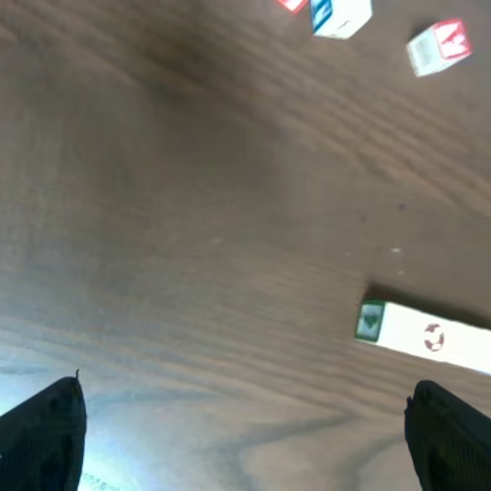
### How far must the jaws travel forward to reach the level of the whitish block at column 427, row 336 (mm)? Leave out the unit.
181

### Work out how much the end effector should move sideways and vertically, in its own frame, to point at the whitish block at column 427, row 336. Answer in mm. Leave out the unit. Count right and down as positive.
127, 121

